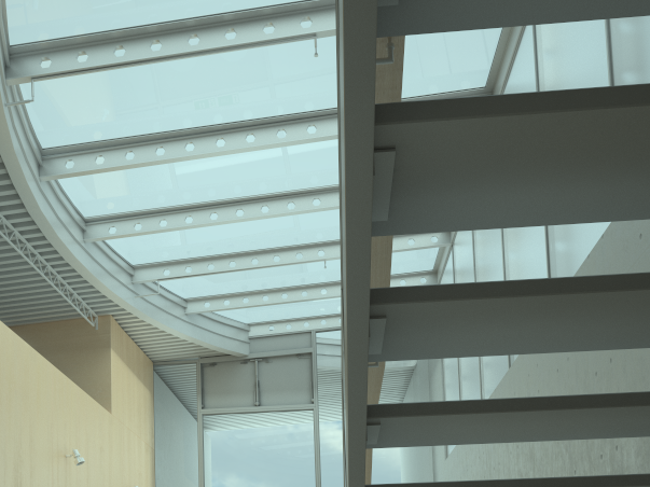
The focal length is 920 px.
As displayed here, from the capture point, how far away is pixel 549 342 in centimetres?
246

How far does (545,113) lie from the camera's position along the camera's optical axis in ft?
5.67

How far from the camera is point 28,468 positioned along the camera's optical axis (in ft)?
28.9

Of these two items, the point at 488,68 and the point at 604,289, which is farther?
the point at 488,68

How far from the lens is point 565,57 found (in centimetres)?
693

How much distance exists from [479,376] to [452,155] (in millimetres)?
8916

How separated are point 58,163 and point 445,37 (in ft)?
12.6

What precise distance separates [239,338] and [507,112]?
14177mm

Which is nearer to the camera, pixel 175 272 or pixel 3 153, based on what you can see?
pixel 3 153

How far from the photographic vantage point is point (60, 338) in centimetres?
1292

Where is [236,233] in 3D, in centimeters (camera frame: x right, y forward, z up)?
(-112, 1213, 11)

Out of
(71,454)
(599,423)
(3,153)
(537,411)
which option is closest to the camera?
(537,411)

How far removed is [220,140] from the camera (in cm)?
984

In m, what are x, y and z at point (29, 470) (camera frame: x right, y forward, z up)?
(-2.97, 8.85, -2.19)

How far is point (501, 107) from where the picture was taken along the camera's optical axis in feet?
5.68

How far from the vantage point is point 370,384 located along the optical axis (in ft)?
13.8

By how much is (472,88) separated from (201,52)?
113 inches

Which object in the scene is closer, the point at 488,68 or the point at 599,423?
the point at 599,423

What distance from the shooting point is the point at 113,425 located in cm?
1253

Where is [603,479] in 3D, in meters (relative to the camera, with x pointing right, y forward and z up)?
(0.89, 2.90, -0.74)

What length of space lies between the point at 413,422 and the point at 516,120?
43.0 inches

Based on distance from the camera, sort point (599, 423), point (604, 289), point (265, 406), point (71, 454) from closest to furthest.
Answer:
point (604, 289) → point (599, 423) → point (71, 454) → point (265, 406)

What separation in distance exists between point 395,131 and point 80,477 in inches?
385
